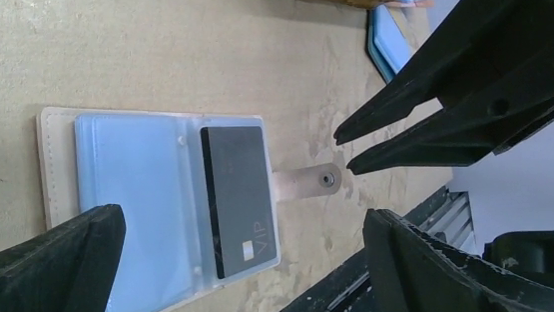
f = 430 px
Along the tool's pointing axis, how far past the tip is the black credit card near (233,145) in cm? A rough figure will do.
around 9 centimeters
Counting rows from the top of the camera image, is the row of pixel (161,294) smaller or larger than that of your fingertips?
larger
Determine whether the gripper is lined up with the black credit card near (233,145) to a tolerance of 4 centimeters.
no
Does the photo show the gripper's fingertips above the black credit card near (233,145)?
no
